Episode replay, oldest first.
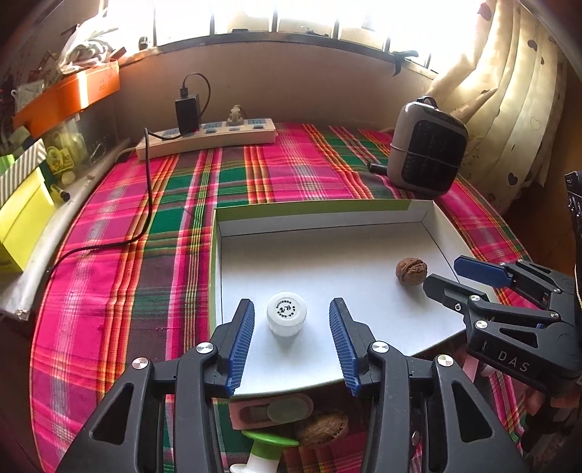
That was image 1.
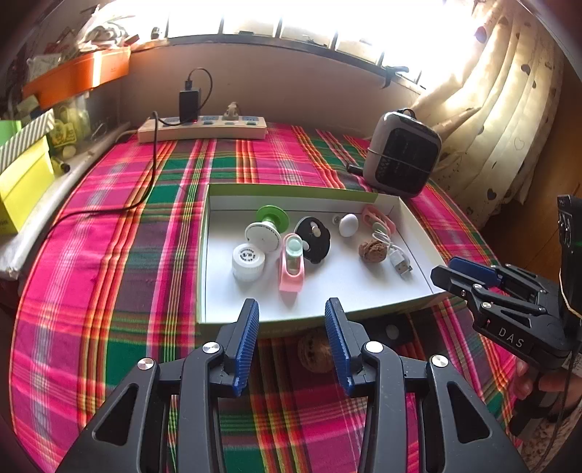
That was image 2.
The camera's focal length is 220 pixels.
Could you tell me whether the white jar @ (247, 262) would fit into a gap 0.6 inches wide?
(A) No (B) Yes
(A)
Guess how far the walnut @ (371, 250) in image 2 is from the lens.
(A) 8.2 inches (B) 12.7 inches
(A)
